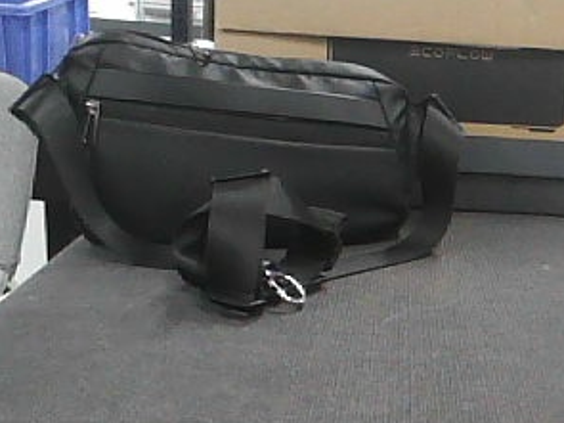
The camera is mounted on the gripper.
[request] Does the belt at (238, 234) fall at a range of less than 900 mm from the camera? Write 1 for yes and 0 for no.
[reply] 1
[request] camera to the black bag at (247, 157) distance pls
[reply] Approx. 755 mm.
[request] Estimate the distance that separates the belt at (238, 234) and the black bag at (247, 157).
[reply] Approx. 136 mm.
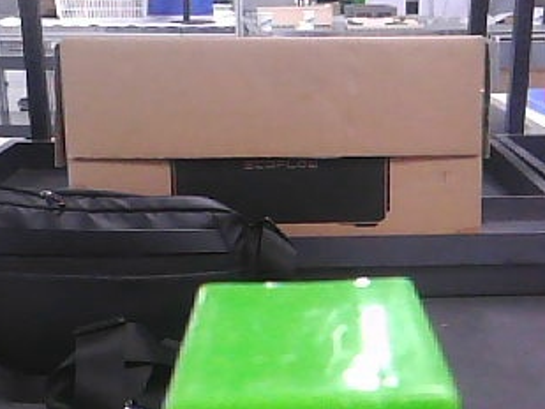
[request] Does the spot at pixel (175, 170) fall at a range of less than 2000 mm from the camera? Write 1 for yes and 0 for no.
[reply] 1
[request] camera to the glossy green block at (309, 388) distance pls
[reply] Approx. 87 mm.
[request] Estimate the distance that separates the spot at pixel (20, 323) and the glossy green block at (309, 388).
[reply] Approx. 723 mm.
